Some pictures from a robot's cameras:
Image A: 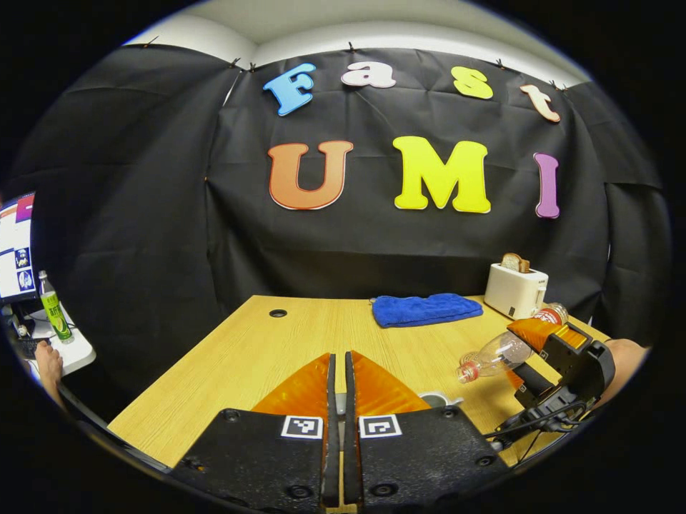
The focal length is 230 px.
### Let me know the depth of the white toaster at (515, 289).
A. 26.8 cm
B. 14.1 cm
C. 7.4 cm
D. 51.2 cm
D

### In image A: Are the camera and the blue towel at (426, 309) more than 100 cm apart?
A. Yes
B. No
B

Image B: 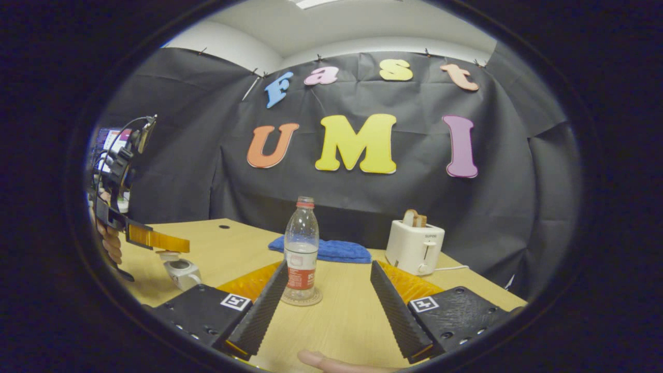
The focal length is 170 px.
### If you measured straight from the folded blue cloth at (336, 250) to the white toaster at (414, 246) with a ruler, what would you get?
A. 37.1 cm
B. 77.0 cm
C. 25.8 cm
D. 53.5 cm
C

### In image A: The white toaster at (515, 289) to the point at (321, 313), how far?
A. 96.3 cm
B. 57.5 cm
B

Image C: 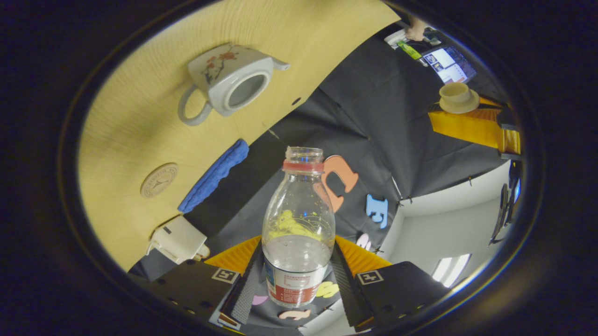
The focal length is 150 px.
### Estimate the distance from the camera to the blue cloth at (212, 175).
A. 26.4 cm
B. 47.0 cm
B

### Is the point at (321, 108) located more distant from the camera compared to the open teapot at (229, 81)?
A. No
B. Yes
B

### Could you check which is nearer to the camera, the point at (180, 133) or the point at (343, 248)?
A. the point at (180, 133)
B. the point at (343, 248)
B

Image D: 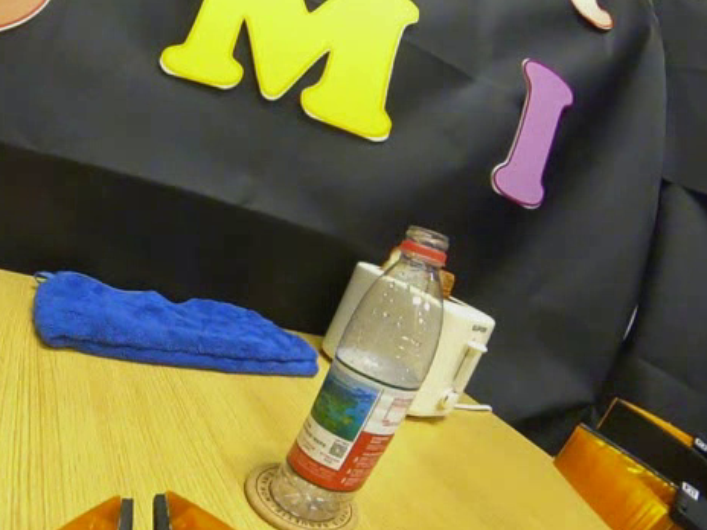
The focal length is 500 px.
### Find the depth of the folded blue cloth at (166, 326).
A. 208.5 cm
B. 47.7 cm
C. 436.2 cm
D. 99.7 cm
B

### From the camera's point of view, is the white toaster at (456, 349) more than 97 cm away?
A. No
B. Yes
A

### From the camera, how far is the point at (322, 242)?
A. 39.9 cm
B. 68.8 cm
B

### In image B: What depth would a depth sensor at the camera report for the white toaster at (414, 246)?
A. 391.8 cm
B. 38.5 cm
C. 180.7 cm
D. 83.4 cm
B

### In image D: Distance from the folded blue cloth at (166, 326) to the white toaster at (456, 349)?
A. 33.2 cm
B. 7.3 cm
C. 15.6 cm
A

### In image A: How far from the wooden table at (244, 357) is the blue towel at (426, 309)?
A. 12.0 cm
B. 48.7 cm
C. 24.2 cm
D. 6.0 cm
B

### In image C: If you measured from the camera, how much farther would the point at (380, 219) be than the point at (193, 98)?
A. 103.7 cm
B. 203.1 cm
A

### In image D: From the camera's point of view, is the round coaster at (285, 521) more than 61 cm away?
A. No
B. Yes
A

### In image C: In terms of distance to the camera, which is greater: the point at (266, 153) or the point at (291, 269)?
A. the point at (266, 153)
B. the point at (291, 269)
A

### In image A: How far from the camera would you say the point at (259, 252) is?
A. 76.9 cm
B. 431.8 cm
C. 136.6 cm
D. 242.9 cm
A

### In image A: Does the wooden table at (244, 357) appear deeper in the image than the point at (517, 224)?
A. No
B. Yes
A

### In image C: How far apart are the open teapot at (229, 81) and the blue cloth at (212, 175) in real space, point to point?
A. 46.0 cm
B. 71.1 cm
A

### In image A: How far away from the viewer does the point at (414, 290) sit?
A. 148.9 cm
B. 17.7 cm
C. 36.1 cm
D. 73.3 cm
D

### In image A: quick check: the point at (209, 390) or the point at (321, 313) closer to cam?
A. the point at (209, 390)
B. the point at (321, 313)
A

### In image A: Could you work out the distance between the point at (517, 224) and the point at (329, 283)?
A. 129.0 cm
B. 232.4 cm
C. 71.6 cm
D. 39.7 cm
C

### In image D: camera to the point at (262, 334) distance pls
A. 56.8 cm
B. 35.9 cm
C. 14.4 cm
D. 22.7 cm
A

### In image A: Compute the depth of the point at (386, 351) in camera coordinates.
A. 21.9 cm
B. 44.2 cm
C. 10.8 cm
B

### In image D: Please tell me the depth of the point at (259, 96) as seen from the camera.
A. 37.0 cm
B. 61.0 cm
B

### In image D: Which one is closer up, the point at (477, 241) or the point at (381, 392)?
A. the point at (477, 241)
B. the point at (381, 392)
B

